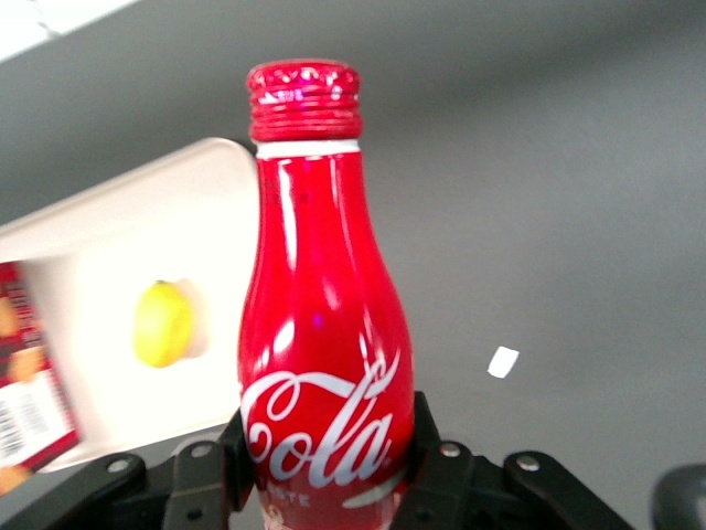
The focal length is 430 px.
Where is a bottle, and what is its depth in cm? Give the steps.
Pixel: (324, 348)
Edge pixels: (247, 294), (396, 294)
Span in the image = 396 − 247 = 149 px
Actual span ≈ 3.8 cm
Distance from the camera = focal length × actual span / span in the image = 430 × 3.8 / 149 = 11.0 cm
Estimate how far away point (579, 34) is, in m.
0.33
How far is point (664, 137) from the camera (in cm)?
32.9
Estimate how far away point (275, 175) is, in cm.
10.0
